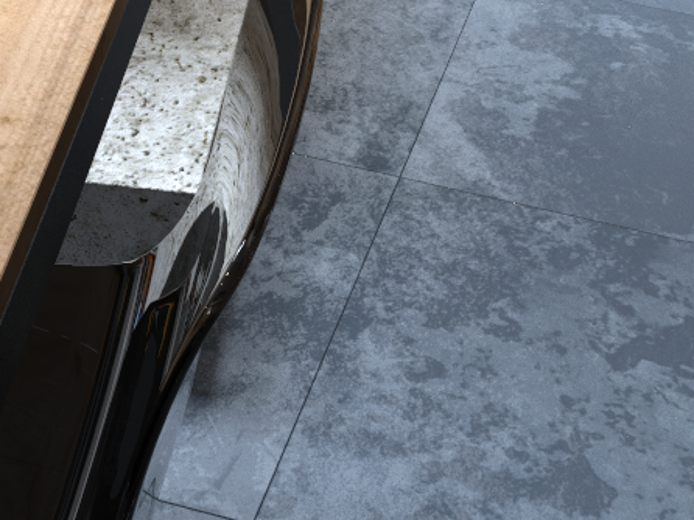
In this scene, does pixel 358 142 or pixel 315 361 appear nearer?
pixel 315 361

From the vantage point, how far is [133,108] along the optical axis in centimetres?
171

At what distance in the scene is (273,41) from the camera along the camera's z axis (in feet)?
2.75

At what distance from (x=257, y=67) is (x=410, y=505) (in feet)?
2.69

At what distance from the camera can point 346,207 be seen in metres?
2.00

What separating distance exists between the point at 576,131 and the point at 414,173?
1.00 feet

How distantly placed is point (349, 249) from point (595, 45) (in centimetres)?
75

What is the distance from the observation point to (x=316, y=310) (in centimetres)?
182

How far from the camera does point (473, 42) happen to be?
2.39 metres

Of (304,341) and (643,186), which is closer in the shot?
(304,341)

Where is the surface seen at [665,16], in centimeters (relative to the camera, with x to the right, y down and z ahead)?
(59, -45, 253)

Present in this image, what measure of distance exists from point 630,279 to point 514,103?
0.45 metres

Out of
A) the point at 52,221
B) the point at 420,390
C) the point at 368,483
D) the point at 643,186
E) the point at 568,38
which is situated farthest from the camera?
the point at 568,38

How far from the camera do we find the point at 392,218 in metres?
1.98

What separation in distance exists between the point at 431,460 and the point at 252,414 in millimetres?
222

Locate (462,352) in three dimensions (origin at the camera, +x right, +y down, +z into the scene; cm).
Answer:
(15, 12, 178)

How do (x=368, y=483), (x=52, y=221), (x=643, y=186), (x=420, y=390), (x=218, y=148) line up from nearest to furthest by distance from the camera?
(x=52, y=221) < (x=218, y=148) < (x=368, y=483) < (x=420, y=390) < (x=643, y=186)

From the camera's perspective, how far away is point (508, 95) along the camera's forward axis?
89.3 inches

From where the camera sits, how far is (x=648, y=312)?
6.13ft

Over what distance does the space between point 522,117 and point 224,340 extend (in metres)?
0.72

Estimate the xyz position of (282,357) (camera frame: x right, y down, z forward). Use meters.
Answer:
(-0.08, 0.12, 1.74)

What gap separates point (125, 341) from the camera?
1.11m

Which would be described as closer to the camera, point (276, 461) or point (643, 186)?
point (276, 461)
